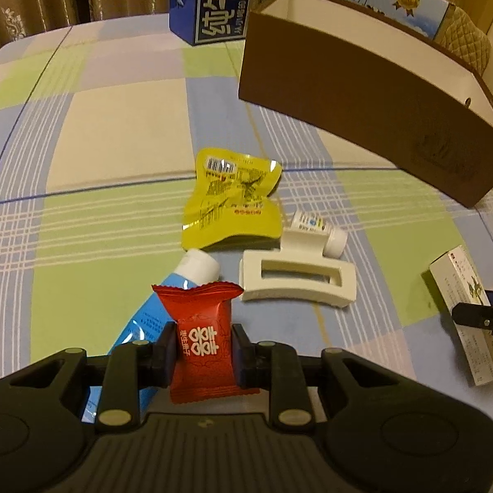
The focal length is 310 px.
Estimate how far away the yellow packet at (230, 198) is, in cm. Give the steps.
True span ≈ 6.8 cm
Edge pixels: (189, 198), (269, 199)
Span in the image = √((269 - 189)² + (199 - 198)²) = 80 px
Distance from the camera = focal length × true span / span in the image = 310 × 6.8 / 80 = 26.4 cm
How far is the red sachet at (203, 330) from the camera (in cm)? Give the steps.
True span ≈ 5.5 cm
Edge pixels: (197, 286), (214, 397)
Span in the image = √((214 - 197)² + (397 - 286)²) = 112 px
Distance from the camera = focal length × true span / span in the image = 310 × 5.5 / 112 = 15.2 cm
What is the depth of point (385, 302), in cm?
22.7
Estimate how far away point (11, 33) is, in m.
1.003
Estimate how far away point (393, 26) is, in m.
0.316
